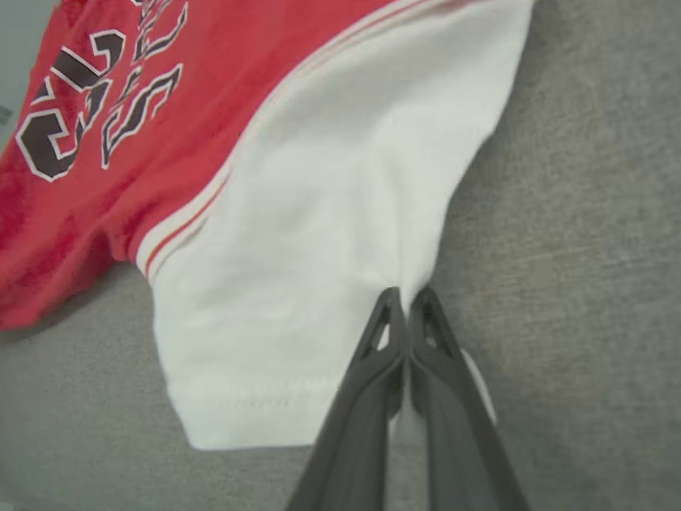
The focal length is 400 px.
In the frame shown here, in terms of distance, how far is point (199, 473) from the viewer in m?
0.15

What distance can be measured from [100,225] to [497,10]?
6.12 inches

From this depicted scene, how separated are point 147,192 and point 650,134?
0.15 meters

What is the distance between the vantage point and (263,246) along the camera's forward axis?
0.372 feet

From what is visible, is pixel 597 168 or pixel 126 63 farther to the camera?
pixel 126 63

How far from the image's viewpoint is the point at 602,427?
0.241 feet

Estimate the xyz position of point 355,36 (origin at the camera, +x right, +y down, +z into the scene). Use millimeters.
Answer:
(4, -53, 98)

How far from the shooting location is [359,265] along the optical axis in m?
0.10

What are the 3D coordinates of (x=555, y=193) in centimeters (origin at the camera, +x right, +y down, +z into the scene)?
(4.8, -1.4, 8.4)

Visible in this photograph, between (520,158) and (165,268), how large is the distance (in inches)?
4.31

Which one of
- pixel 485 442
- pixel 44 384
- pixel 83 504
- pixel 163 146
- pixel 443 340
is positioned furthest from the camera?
pixel 44 384

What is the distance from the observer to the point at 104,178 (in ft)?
0.66

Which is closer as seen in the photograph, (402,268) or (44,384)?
(402,268)

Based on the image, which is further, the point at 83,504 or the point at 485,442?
the point at 83,504

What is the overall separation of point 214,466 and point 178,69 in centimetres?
15.9

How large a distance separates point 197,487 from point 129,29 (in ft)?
0.82

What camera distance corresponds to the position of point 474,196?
0.314 ft

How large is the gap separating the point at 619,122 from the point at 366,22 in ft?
0.21

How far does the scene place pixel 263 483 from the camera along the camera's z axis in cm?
12.7

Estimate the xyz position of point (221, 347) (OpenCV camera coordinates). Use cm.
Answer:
(-3.3, 2.6, 11.8)

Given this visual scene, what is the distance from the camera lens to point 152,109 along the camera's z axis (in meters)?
0.19

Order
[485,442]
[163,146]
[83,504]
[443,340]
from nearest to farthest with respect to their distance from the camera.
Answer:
[485,442] < [443,340] < [163,146] < [83,504]

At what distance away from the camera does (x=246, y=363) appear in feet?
0.37
